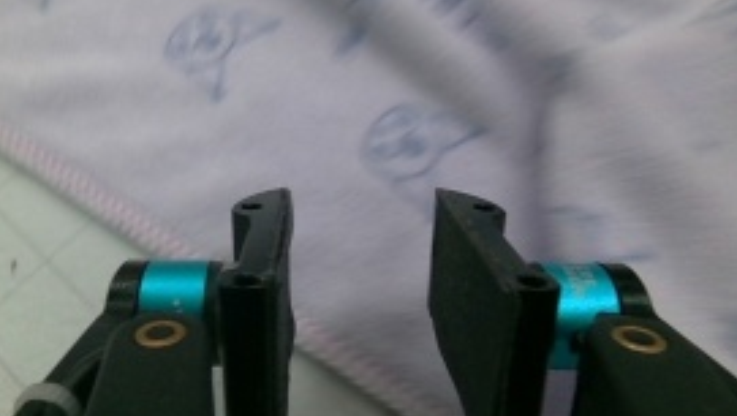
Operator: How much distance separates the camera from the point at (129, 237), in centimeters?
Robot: It's about 12.5 cm away.
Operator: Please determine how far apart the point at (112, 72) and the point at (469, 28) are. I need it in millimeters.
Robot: Roughly 94 mm.
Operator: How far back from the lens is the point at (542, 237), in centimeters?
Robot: Somewhere near 13.1 cm.
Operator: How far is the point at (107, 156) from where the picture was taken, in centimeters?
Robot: Around 13.4 cm.
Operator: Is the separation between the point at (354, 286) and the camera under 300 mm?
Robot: yes
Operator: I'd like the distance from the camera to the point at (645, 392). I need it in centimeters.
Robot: 6.5 cm from the camera.
